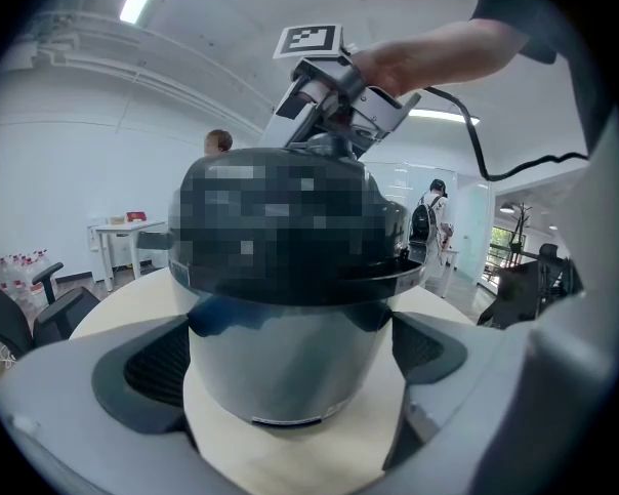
> How far would I have to move to get from the surface at [397, 154] to the surface at [401, 157] in a straight line, in meters? Tell me briefly.
About 0.12 meters.
> is the surface at [401, 157] more distant from the lens than the surface at [219, 125]
yep
> What's the extra depth of the surface at [397, 154] beyond the surface at [169, 298], in meters? Tell me briefly.
2.72 meters.
> Estimate the distance that separates the surface at [167, 292] and the surface at [246, 124]. (Unit: meters) Tell me briefly.
About 3.52 meters.
> From where the camera sits, does the surface at [167, 292] lie nearer than the surface at [415, 141]?
yep
